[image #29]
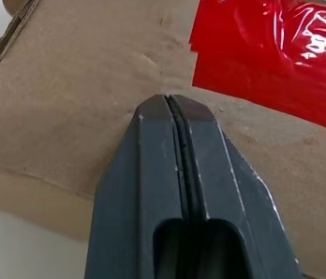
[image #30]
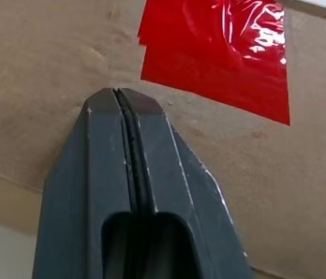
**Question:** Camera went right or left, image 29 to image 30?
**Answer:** right

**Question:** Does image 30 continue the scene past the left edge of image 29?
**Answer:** no

